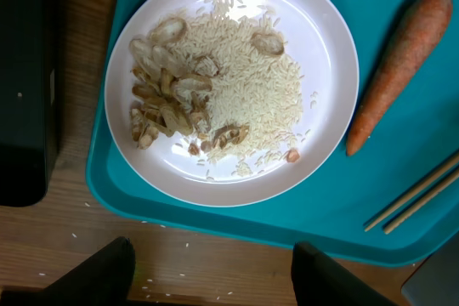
If the gripper must move away from the orange carrot located at (416, 38), should it shift left or right in this view?
Answer: left
In the camera image, does the orange carrot located at (416, 38) fail to be on the gripper's right?
Answer: no
